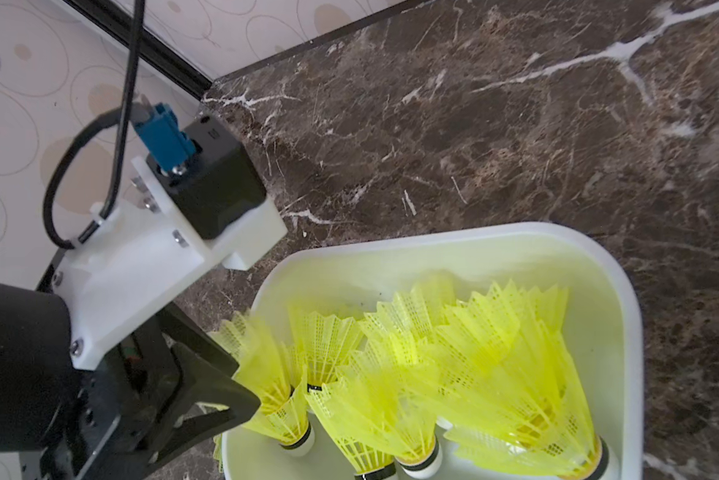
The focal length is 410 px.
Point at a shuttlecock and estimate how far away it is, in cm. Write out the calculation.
Pixel: (266, 373)
Opposite edges: (242, 315), (294, 455)
Span in pixels = √((294 − 242)² + (455 − 315)²) = 149 px
Real span ≈ 10.4 cm
Depth = focal length × real span ÷ span in pixels = 410 × 10.4 ÷ 149 = 28.6 cm
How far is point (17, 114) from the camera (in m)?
0.562
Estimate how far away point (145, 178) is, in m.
0.146
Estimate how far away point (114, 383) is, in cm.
14.3
